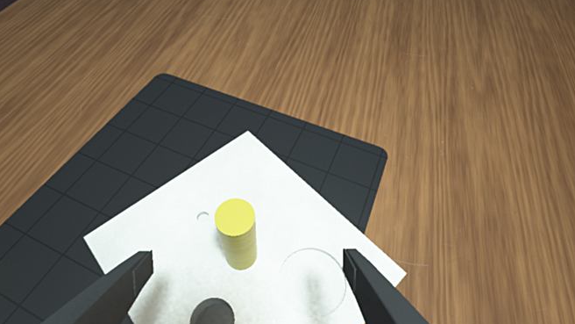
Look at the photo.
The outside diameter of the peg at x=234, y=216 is 0.023 metres.
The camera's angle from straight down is 36°.
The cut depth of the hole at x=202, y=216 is 0.005 metres.
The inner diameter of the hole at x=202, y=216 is 0.009 metres.
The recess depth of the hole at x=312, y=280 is 0.004 metres.
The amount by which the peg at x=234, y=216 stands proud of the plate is 0.061 metres.
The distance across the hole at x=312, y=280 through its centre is 0.046 metres.
